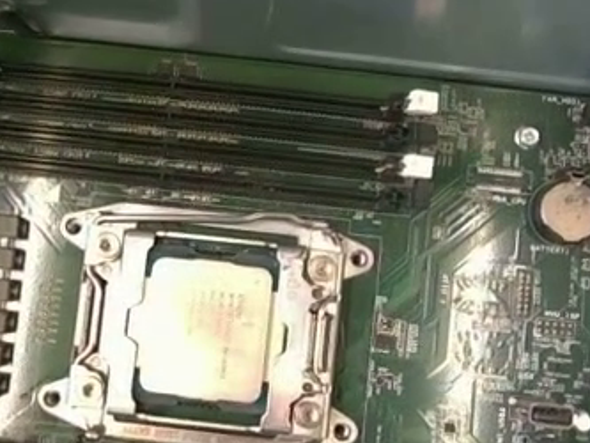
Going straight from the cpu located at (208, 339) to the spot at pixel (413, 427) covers 7 cm.
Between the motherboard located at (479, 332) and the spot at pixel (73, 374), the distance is 13 cm.
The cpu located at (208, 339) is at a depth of 22 cm.
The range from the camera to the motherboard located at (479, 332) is 24 cm.
